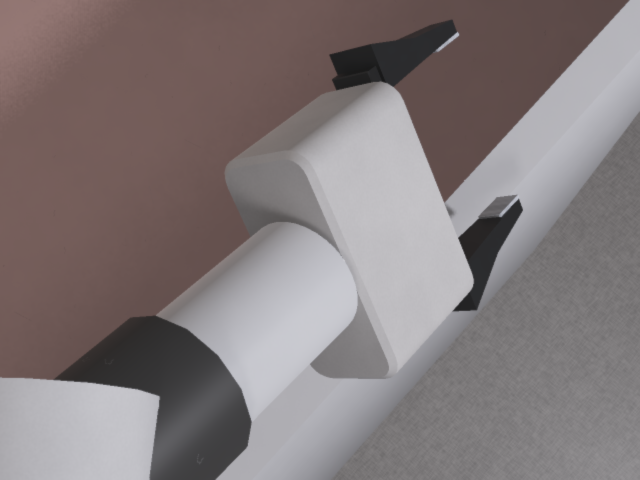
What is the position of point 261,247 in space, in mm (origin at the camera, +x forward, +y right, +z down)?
(384, -20, 3)

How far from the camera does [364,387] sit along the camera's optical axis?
692 mm

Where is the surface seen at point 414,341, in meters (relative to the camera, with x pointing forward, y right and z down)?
(0.417, 0.035, 0.037)

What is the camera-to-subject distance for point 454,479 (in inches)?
64.54

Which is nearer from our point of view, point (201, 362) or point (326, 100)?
point (201, 362)

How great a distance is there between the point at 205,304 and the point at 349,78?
0.401 ft

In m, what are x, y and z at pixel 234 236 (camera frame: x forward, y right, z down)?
(0.853, -0.064, -0.003)

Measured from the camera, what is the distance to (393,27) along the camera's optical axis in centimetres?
89.4

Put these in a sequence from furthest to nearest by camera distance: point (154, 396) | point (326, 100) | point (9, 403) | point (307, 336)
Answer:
point (326, 100), point (307, 336), point (154, 396), point (9, 403)

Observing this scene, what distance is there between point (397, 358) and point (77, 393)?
0.146 metres

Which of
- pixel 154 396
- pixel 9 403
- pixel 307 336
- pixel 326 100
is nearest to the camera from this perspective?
pixel 9 403

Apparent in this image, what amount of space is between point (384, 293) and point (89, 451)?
0.145 metres

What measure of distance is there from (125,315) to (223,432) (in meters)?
0.515

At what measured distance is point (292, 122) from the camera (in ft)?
1.377

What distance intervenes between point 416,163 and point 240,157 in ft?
0.224

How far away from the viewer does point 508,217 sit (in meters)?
0.497

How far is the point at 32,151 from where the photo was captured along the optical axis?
0.870 metres

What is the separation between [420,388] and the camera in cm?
167.2

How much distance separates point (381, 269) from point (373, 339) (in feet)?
0.083

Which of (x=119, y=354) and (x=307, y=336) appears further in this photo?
(x=307, y=336)

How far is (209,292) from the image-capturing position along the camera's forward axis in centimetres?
36.4

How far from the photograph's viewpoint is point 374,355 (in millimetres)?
410

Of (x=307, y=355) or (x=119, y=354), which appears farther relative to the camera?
(x=307, y=355)
